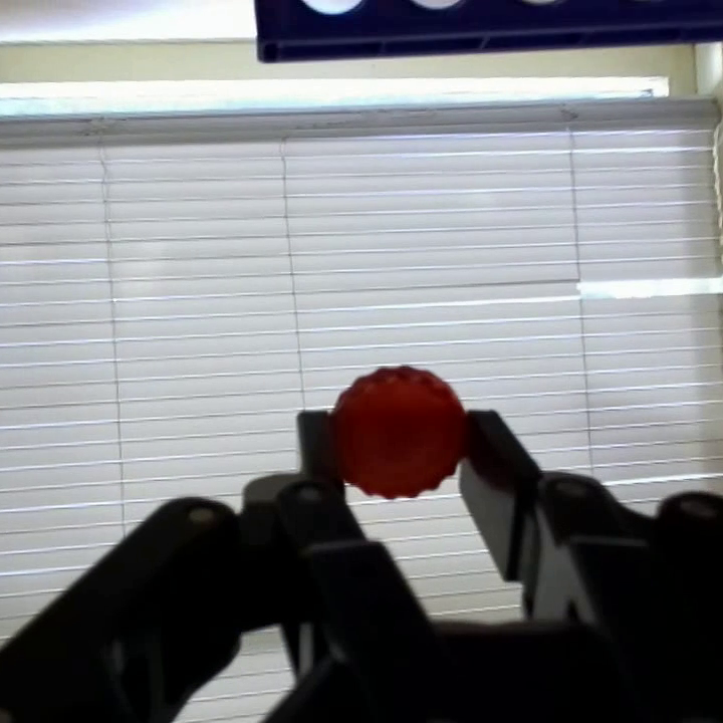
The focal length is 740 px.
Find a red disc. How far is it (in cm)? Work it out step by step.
Pixel: (397, 413)
Edges: (398, 368), (398, 496)
Apparent size = 496 − 368 = 128 px
True size ≈ 2.8 cm
Depth = focal length × true size / apparent size = 740 × 2.8 / 128 = 16.2 cm
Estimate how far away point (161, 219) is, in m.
0.79
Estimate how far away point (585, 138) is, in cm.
84.8
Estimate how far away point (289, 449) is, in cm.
79.1
